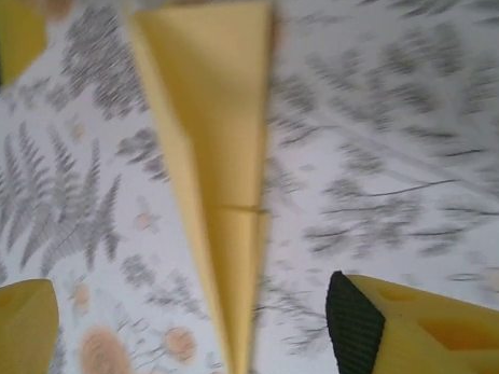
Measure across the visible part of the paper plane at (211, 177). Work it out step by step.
Real size ≈ 17.7 cm
Endpoints: (200, 3), (223, 359)
Apparent size = √((223 − 200)² + (359 − 3)²) = 357 px
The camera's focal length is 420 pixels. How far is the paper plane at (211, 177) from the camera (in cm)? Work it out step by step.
Depth = focal length × real size ÷ apparent size = 420 × 17.7 ÷ 357 = 20.8 cm
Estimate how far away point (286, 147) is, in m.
0.19
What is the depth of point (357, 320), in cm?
7.9
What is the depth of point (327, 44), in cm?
18.3
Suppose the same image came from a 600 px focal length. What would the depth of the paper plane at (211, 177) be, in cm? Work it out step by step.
Depth = focal length × real size ÷ apparent size = 600 × 17.7 ÷ 357 = 29.7 cm
